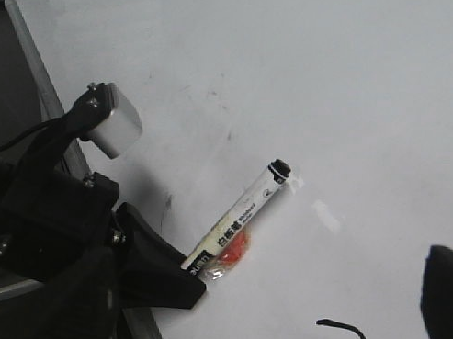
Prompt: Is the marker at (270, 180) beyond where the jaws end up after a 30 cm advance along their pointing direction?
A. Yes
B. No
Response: B.

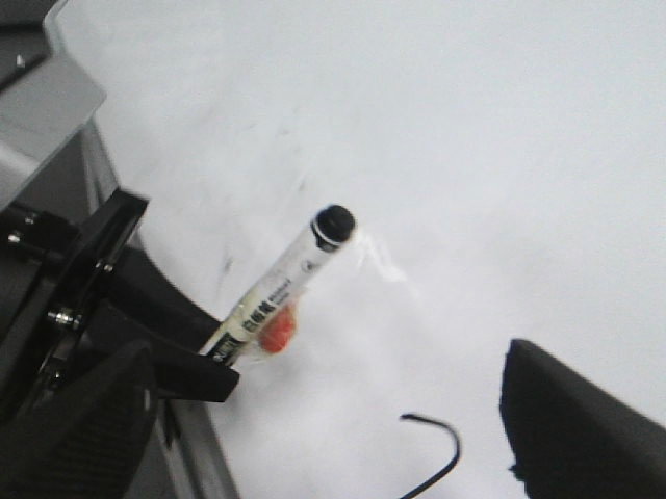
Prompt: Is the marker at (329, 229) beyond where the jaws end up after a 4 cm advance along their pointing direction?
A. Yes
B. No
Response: A.

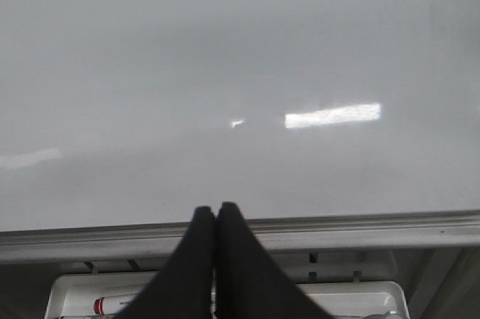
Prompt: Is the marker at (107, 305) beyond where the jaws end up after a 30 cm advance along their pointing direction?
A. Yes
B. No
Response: B.

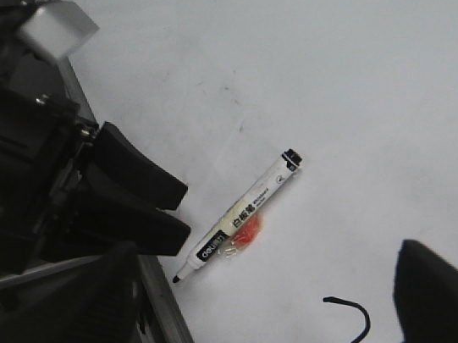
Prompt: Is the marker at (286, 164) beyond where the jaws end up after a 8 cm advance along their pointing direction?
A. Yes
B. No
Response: A.

